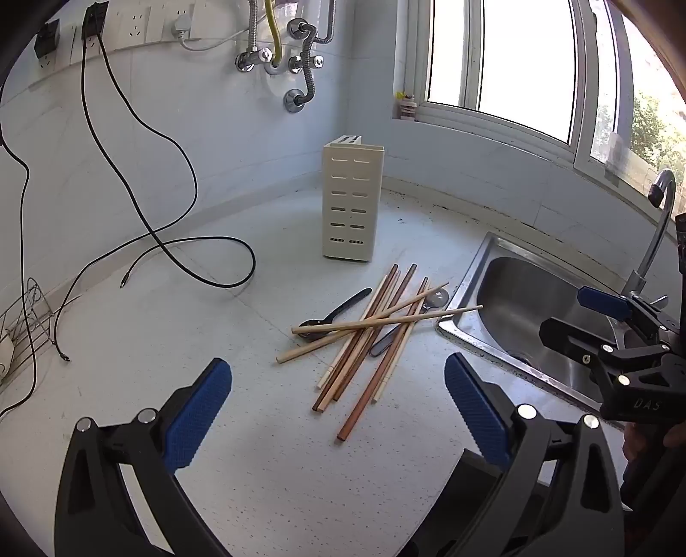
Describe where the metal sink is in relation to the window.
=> The sink is below the window, set into the counter.
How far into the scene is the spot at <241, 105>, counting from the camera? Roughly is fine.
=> 17 in or so.
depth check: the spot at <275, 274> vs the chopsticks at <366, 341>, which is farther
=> Probably the spot at <275, 274>.
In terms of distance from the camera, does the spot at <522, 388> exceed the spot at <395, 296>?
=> no
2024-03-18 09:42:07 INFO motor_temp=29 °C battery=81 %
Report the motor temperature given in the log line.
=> 29 °C
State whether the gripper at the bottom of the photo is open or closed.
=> The gripper is open.
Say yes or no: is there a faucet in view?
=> Yes, there is.
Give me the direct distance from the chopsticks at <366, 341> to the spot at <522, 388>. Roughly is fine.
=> Roughly 7 in.
